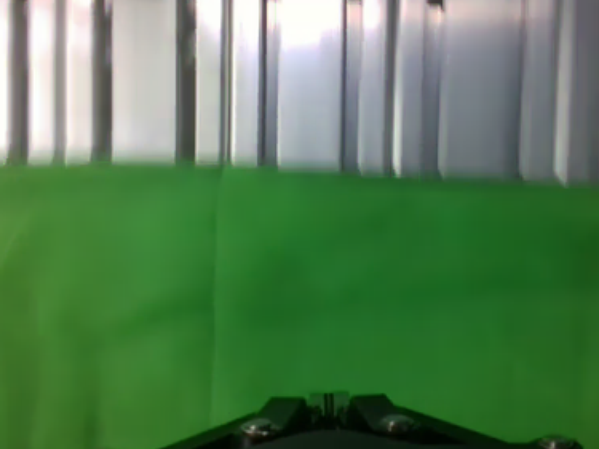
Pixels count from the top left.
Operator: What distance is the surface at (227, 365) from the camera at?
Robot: The depth is 419 millimeters.
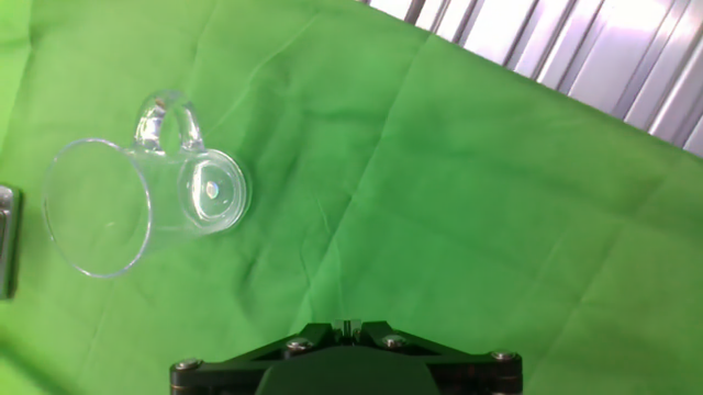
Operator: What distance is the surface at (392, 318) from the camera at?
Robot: The depth is 401 millimeters.
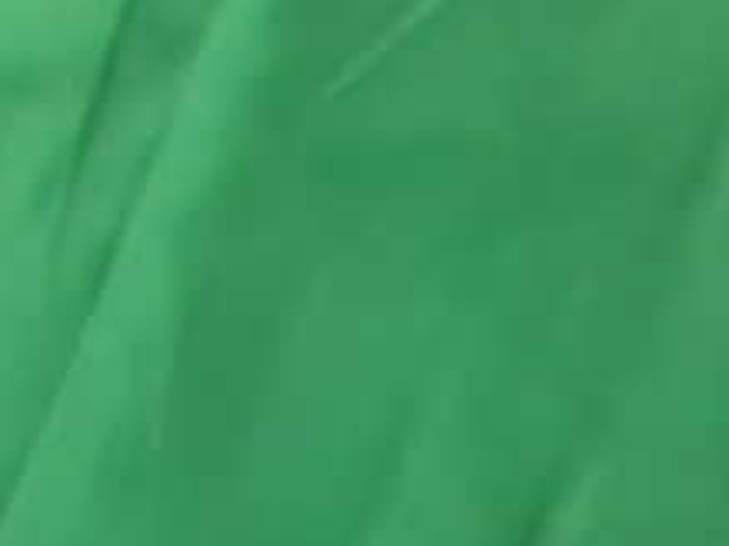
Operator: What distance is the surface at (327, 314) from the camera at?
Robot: The depth is 377 millimeters.
